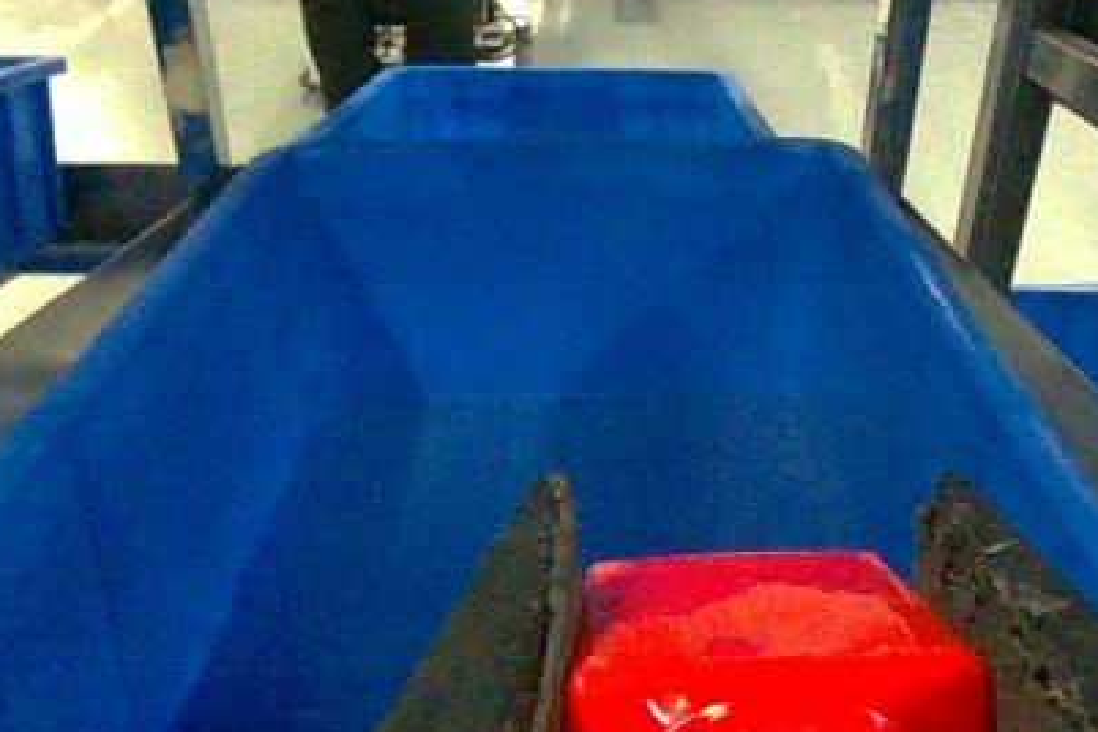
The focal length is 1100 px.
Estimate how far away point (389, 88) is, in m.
0.985
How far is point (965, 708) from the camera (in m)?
0.075
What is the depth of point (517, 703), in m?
0.070
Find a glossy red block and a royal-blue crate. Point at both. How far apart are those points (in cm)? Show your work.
Glossy red block: at (777, 714), depth ≈ 7.5 cm
Royal-blue crate: at (438, 386), depth ≈ 66.3 cm
Gap in the image plane ≈ 14.0 cm
Depth gap = 66.3 - 7.5 = 58.8 cm
Straight-line distance = √(gap in the image plane² + depth gap²) = √(14.0² + 58.8²) = 60.4 cm
